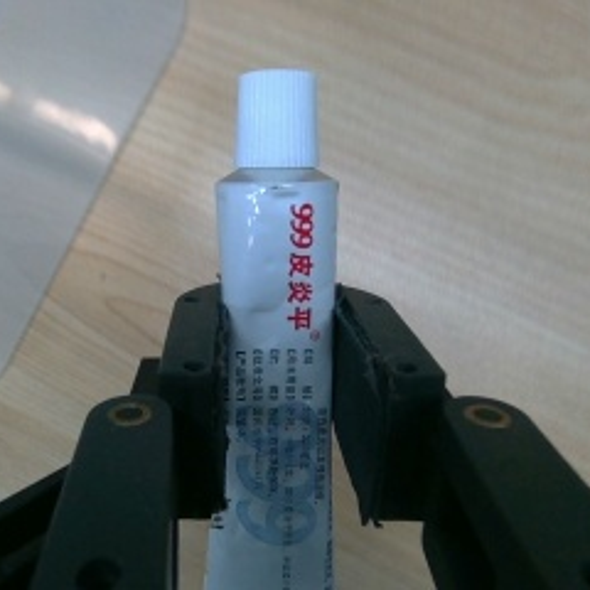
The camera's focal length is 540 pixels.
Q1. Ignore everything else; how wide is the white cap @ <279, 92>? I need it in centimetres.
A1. 1.3 cm

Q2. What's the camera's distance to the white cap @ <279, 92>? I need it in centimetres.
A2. 9.2 cm

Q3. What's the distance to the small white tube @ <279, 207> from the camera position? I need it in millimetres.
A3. 89 mm

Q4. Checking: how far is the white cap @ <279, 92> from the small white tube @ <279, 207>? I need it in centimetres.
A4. 2.0 cm

